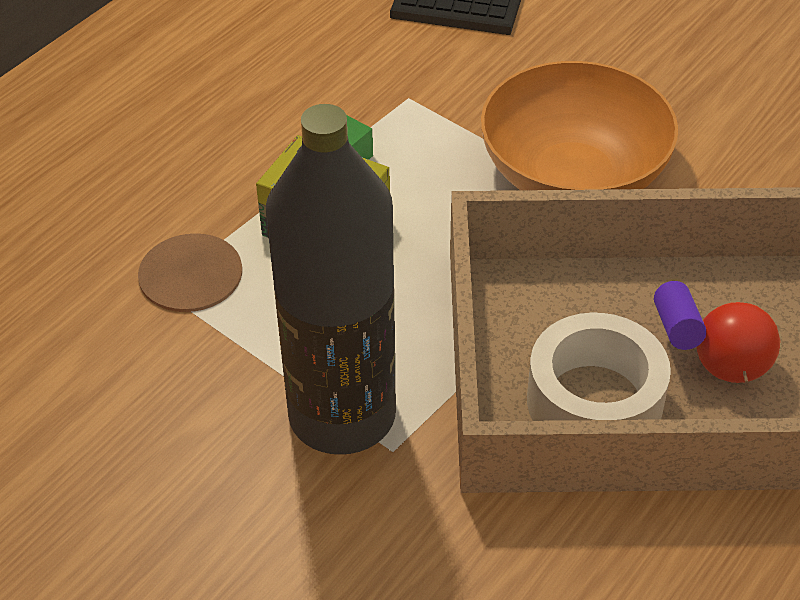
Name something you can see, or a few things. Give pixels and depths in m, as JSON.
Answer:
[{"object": "coaster", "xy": [190, 272], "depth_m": 1.244}, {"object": "bottle", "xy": [334, 289], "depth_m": 0.972}]

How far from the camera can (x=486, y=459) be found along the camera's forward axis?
3.470 feet

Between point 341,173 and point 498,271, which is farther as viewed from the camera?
point 498,271

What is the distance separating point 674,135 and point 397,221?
0.865 feet

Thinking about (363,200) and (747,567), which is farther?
(747,567)

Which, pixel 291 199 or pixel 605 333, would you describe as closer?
pixel 291 199

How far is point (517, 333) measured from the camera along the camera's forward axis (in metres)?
1.20

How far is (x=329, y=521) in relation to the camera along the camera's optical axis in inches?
42.30

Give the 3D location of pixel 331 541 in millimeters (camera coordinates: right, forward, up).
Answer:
(-52, 1063, -183)

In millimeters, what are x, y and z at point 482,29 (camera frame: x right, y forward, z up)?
(87, 1476, 284)

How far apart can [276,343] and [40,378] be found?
198 millimetres

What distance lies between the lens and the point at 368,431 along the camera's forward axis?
1103 millimetres

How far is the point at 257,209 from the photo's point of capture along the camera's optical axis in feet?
4.28

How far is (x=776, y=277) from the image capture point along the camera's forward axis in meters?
1.24

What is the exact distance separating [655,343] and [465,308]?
0.15m

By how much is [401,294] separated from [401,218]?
9.4cm

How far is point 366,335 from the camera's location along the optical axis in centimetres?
101.8

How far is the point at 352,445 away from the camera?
1.11m
